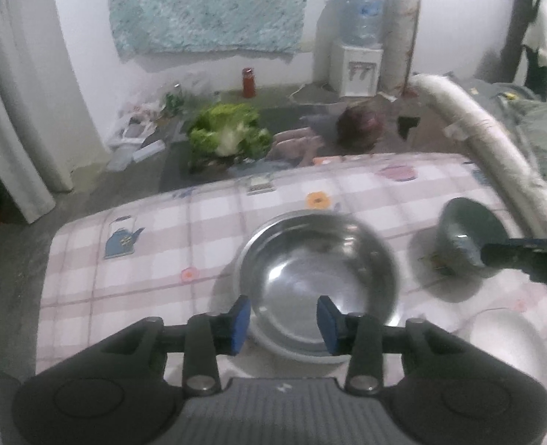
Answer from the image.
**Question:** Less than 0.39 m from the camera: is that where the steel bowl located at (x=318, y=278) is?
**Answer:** yes

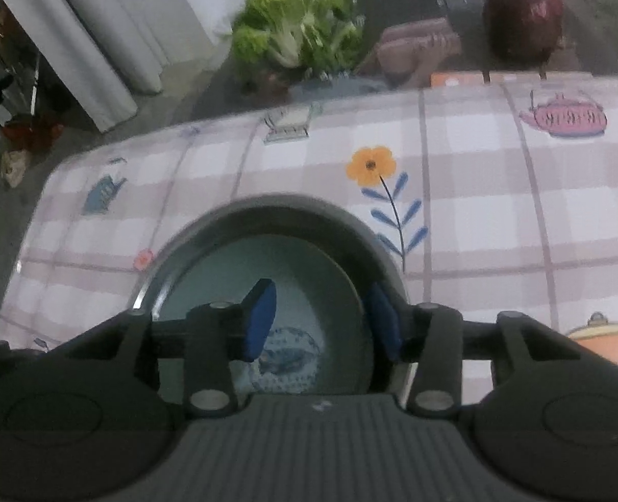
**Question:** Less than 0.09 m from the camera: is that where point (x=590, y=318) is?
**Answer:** no

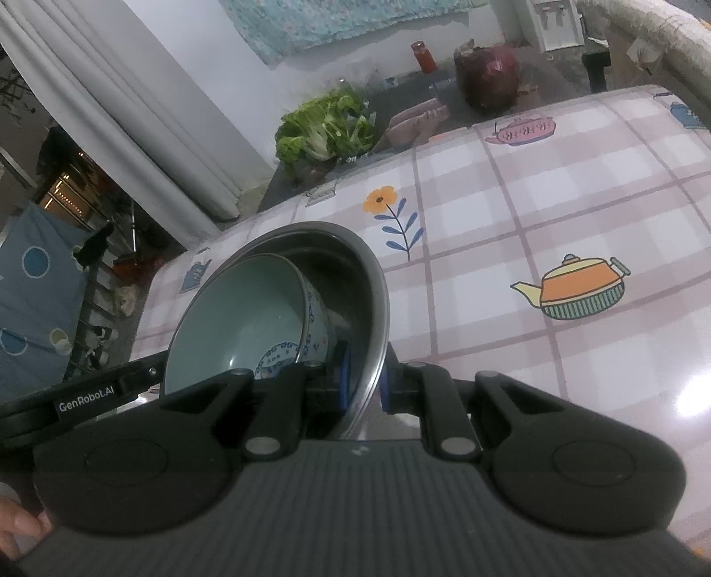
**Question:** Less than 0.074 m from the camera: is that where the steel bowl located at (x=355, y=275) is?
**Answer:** no

